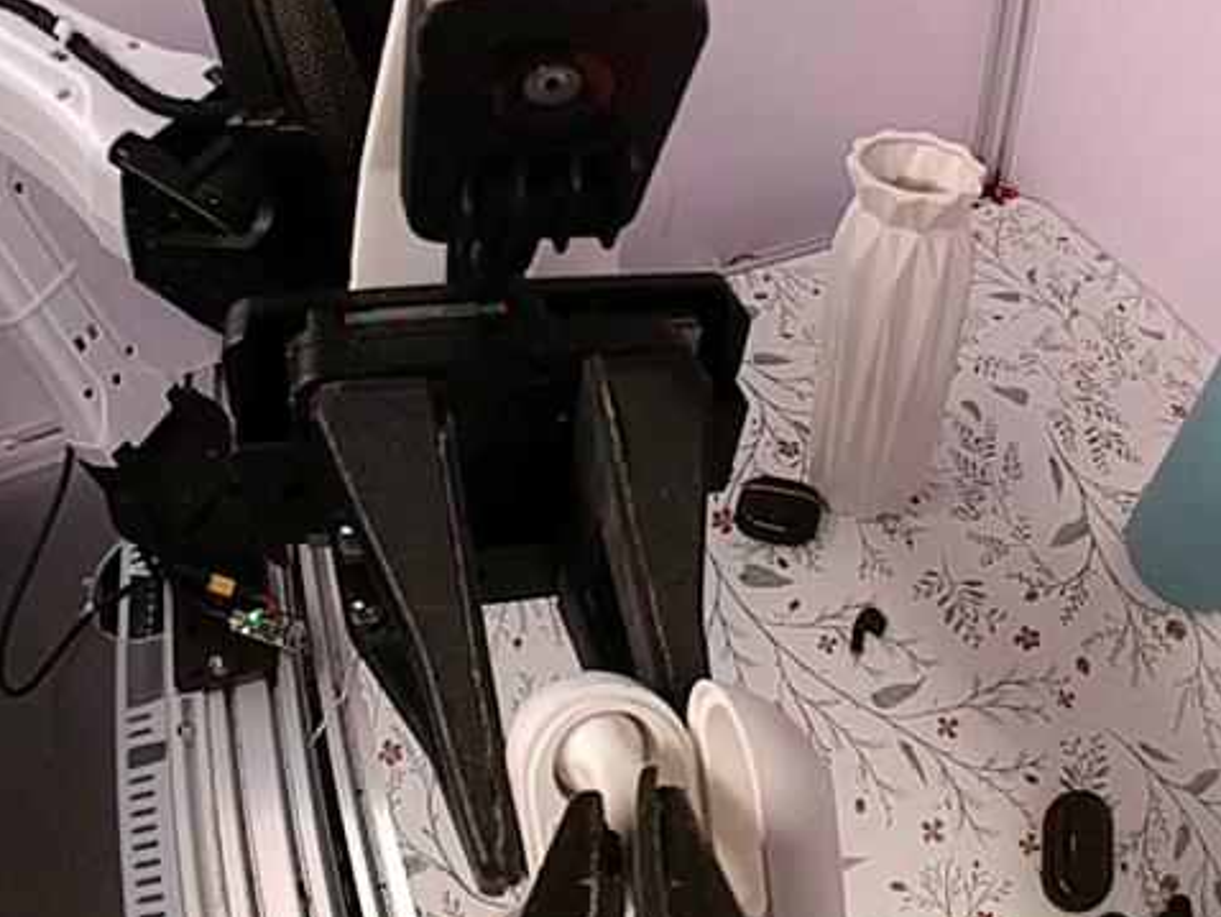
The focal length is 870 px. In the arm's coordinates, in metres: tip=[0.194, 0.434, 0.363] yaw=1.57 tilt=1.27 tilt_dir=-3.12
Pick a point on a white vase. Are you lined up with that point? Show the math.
White vase: pixel (900, 318)
Going straight down, the gripper lands: below the picture
Error right in the picture ≈ 0.133 m
Error up in the picture ≈ 0.301 m
Picture right, in the arm's axes = (cos(yaw), sin(yaw)) = (cos(1.57), sin(1.57)) = (0.001, 1.000)
Picture up, in the arm's axes = (-sin(yaw), cos(yaw)) = (-1.000, 0.001)
Move = error right × picture right + error up × picture up = 0.133 × (0.001, 1.000) + 0.301 × (-1.000, 0.001) = (-0.301, 0.133) m
Goal = tip + move = (0.194, 0.434) + (-0.301, 0.133) = (-0.107, 0.567) m
Distance to move = √((-0.301)² + 0.133²) = 0.329 m
Lined up (within 0.02 m)? 0.329 ≥ 0.02, so no
